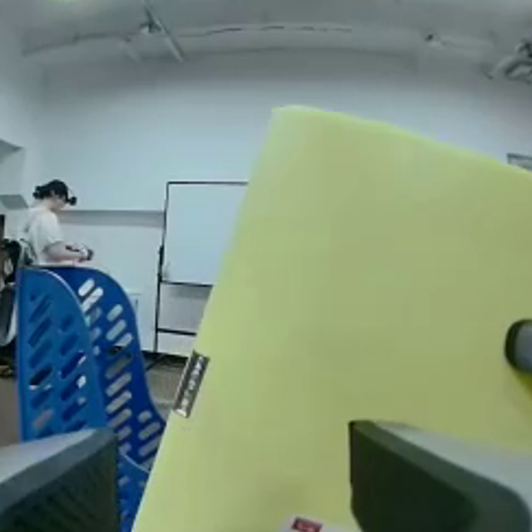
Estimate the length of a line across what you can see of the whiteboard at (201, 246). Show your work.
Physical span ≈ 85.4 cm
Endpoints: (199, 283), (207, 182)
Span in pixels = √((207 - 199)² + (283 - 182)²) = 101 px
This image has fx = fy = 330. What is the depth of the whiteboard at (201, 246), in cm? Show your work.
Distance from the camera = focal length · physical span / span in pixels = 330 · 85.4 / 101 = 279.0 cm
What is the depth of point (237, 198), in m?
2.693
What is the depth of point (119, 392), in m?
0.358
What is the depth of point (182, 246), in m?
2.786
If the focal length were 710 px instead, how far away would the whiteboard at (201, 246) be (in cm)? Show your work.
Distance from the camera = focal length · physical span / span in pixels = 710 · 85.4 / 101 = 600.3 cm
